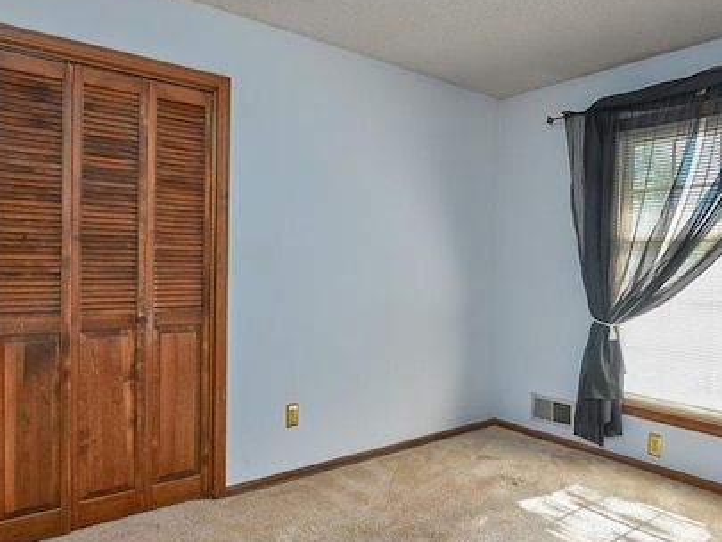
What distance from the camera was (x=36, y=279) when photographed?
2395 mm

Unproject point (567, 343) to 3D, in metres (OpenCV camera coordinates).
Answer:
(1.39, 0.48, 3.66)

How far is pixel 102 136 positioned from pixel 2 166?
409 mm

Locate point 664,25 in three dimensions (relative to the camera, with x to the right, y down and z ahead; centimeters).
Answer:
(155, -125, 276)

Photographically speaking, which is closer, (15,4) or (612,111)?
(15,4)

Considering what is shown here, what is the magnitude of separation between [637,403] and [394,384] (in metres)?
1.47

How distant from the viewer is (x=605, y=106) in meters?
3.30

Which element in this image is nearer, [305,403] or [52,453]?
[52,453]

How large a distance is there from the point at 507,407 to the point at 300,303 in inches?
74.5

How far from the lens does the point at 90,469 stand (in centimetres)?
253

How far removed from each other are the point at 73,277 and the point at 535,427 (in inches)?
119

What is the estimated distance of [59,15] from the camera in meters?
2.40

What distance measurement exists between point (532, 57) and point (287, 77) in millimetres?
1448

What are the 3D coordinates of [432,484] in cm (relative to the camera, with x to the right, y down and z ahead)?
(39, 117, 303)

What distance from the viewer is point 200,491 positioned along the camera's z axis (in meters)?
2.83

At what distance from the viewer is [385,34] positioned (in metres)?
3.01

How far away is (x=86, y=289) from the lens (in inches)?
98.9

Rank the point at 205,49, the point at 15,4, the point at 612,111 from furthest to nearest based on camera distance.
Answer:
the point at 612,111, the point at 205,49, the point at 15,4

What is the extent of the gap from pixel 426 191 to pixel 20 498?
2736 millimetres

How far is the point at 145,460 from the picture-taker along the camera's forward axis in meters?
2.66

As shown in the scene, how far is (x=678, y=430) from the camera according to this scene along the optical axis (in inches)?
120

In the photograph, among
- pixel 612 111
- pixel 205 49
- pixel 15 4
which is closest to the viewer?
pixel 15 4
